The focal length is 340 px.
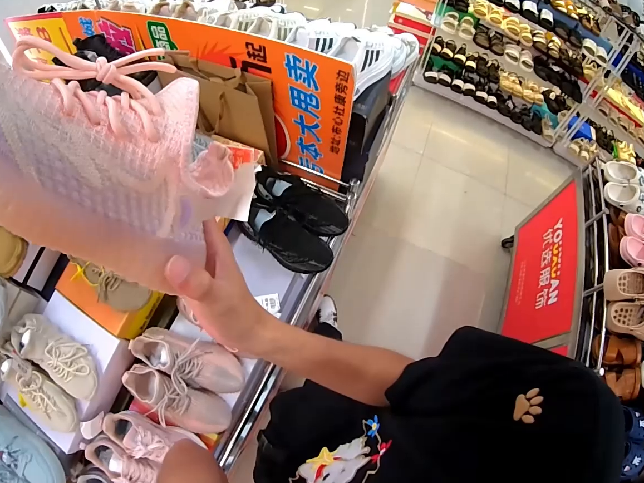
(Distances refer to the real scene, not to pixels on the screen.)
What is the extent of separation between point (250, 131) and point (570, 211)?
137.7 cm

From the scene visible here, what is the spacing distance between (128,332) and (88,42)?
701 millimetres

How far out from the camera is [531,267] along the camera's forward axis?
1460 millimetres

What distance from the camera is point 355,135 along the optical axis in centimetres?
70.4

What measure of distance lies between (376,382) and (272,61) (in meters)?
0.560

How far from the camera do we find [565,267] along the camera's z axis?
3.658 feet

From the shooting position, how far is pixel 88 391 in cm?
47.5

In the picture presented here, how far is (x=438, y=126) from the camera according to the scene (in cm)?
219.1

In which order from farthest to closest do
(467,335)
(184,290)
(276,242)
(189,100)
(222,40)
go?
(276,242) → (222,40) → (467,335) → (184,290) → (189,100)

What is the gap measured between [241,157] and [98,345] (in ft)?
1.857

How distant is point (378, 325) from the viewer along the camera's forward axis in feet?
4.891

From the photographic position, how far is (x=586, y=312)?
911 millimetres

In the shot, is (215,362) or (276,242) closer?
(215,362)

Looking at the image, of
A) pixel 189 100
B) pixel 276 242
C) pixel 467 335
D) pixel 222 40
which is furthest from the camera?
pixel 276 242

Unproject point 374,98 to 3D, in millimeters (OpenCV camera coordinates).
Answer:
(114, -298, 670)

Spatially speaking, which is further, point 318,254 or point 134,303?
point 318,254

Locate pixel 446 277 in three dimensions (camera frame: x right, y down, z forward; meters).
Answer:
(0.653, 0.189, 1.712)

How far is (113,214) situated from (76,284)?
1.854 feet

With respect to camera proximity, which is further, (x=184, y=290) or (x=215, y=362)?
(x=215, y=362)

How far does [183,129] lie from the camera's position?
0.169 meters

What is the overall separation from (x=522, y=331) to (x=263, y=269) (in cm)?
113.6

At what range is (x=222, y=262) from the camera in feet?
0.826

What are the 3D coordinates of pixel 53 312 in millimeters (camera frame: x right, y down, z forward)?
(-584, 165, 572)
